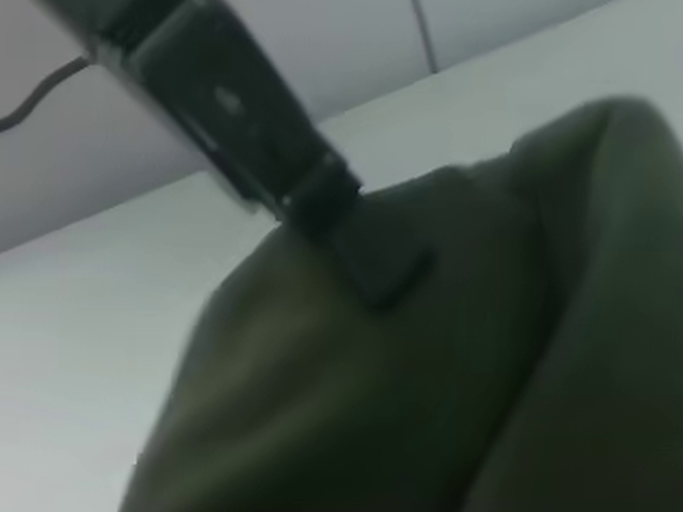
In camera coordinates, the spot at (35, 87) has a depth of 70.1 centimetres.
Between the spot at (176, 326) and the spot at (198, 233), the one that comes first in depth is the spot at (176, 326).
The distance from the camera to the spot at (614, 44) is 68.9 centimetres.
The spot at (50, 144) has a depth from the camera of 71.1 centimetres.
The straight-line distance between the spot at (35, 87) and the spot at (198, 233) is 13.5 centimetres.
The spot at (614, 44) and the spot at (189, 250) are 25.0 centimetres apart.
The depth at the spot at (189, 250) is 61.7 centimetres.
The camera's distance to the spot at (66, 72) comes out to 70.1 centimetres.
